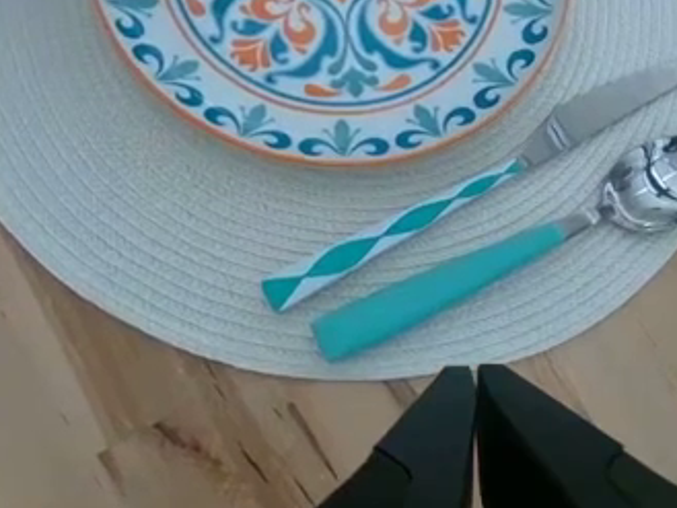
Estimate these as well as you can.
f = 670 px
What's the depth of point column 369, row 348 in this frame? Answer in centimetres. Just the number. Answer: 26.3
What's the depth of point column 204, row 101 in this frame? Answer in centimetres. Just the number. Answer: 27.2
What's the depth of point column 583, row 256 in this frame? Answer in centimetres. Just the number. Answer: 27.4
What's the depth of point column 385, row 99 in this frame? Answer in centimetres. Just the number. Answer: 28.0
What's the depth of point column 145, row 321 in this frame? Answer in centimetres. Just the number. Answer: 26.4
